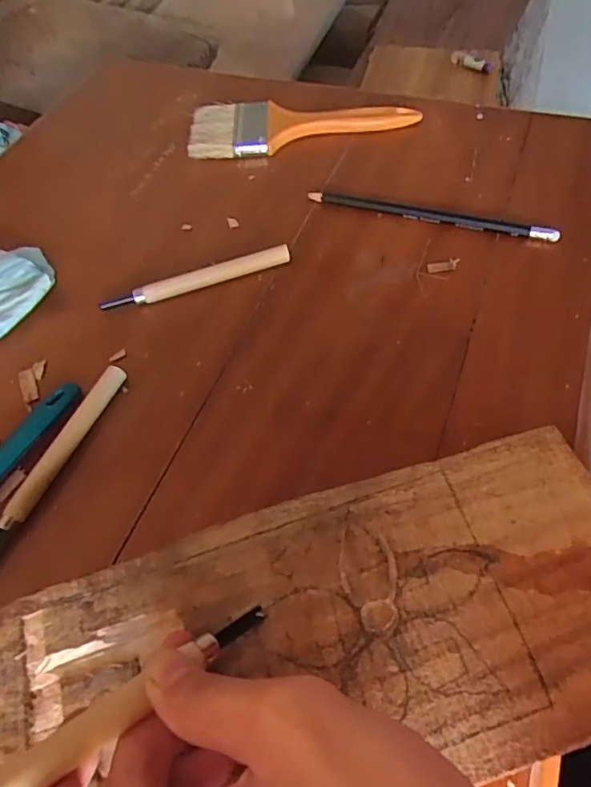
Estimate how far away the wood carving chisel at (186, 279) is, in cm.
36.6
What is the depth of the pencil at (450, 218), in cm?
38.0
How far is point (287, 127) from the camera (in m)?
0.444
